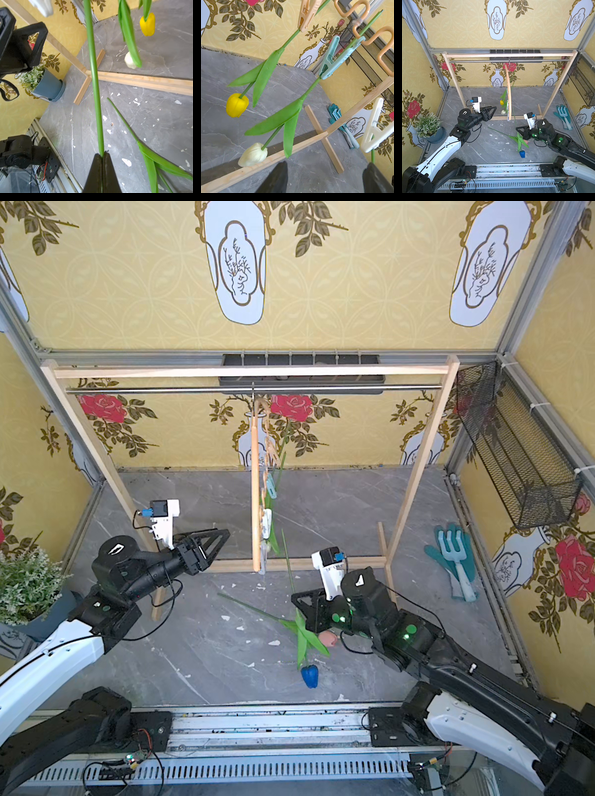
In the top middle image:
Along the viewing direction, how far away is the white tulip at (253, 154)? 26.6 cm
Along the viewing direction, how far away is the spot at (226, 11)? 47.0 cm
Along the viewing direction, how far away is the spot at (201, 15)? 45.5 cm
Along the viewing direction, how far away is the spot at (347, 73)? 80.3 cm
